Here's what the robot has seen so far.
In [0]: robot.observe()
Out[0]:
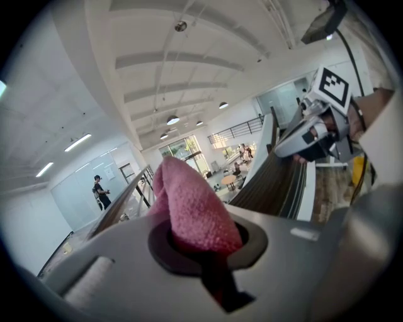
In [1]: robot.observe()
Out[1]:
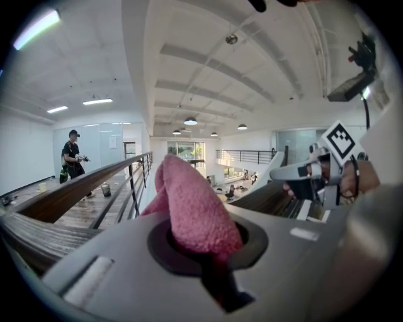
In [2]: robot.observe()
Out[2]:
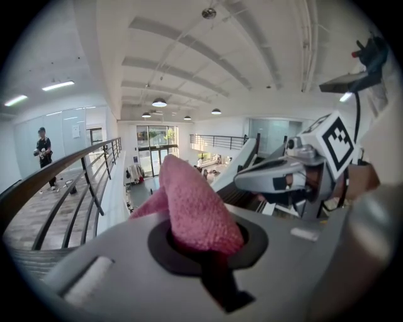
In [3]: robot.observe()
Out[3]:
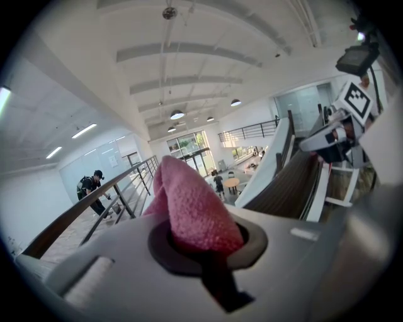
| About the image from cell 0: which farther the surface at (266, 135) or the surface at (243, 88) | The surface at (243, 88) |
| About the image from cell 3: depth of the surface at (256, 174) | 2.41 m |
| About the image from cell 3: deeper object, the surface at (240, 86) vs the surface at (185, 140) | The surface at (185, 140) |
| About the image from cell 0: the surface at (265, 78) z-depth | 3.28 m |
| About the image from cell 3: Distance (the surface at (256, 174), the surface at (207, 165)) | 6.29 m |
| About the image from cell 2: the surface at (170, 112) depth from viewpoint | 5.64 m |
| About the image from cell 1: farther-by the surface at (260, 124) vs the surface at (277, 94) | 1.58 m |
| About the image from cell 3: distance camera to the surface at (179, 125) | 6.13 m |
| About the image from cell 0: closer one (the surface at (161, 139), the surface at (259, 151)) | The surface at (259, 151) |
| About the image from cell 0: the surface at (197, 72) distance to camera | 3.14 m |
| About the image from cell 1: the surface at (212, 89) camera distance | 3.56 m |
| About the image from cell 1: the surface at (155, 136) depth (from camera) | 6.36 m |
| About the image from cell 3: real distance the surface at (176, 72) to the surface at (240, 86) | 3.80 m |
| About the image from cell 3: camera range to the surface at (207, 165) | 8.61 m |
